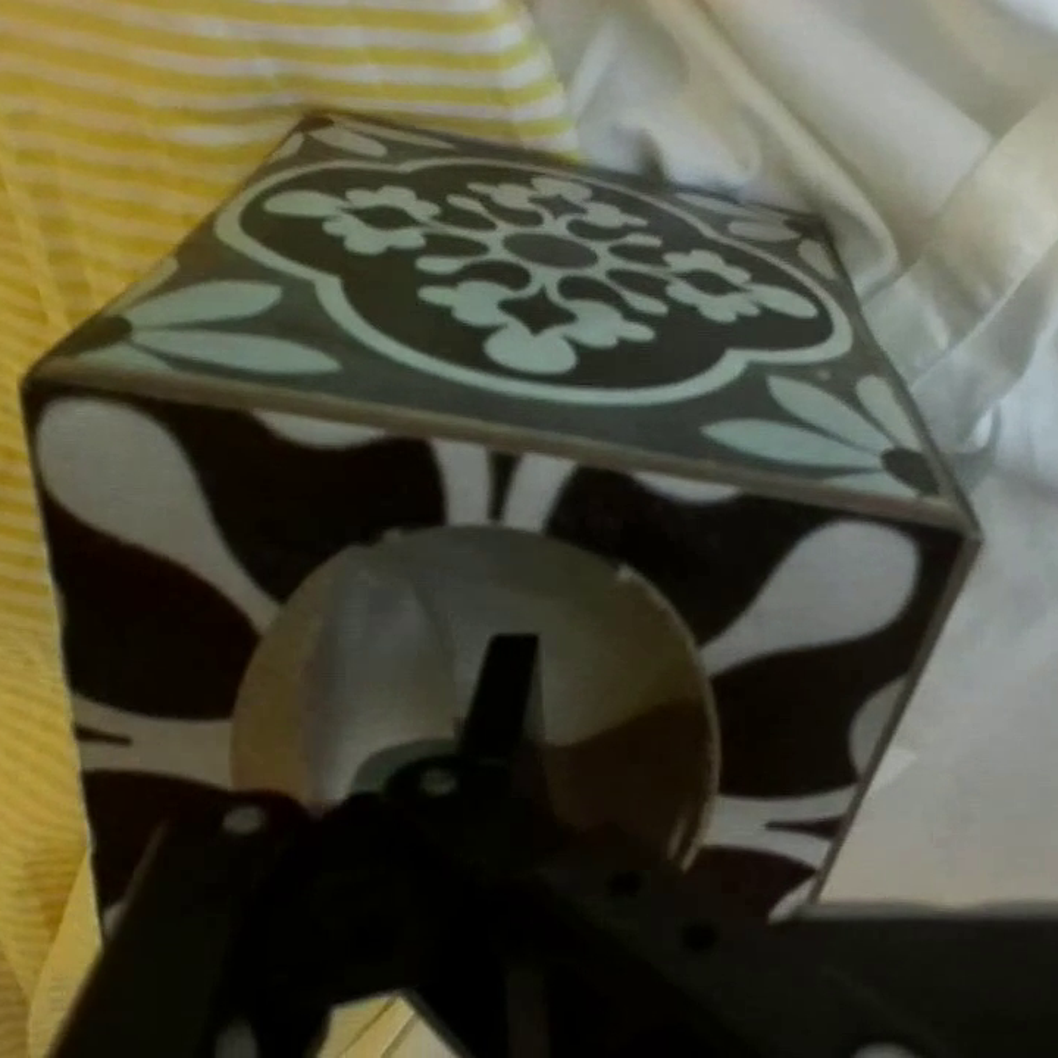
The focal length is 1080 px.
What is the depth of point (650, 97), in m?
0.220
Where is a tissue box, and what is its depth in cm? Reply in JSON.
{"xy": [468, 335], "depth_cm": 13.6}
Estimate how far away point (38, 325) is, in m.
0.302
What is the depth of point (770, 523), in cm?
12.1
